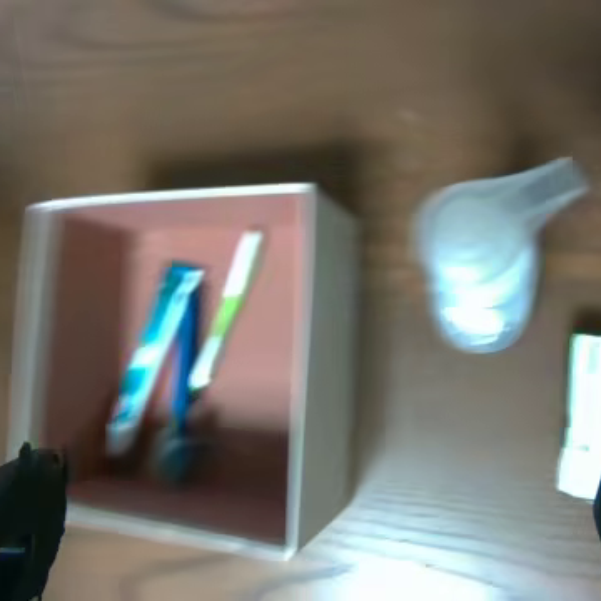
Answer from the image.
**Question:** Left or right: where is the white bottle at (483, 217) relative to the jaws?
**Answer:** Right

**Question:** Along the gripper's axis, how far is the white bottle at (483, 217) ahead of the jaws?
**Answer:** 4.1 inches

